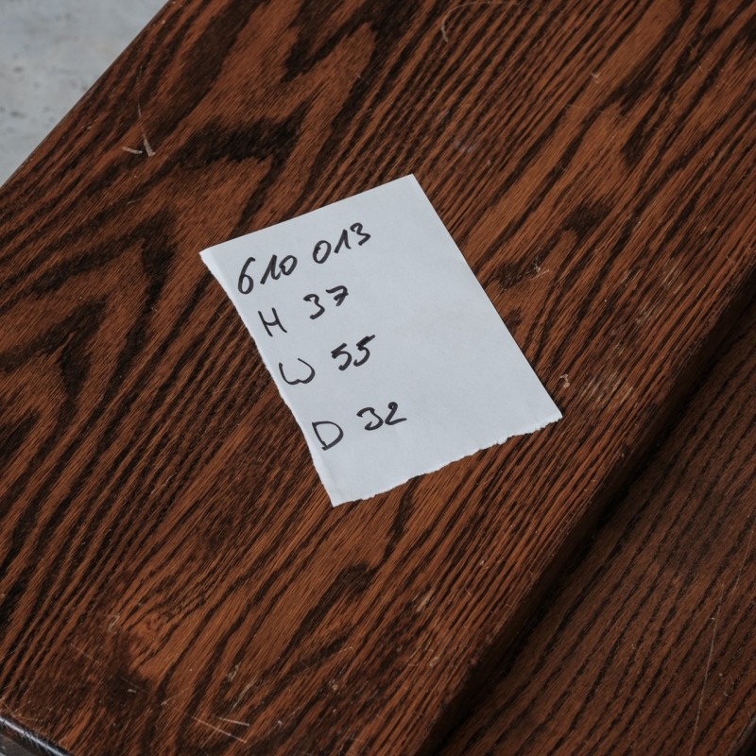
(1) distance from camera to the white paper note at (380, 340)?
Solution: 22.1 in.
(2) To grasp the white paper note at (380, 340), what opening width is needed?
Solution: 3.1 in.
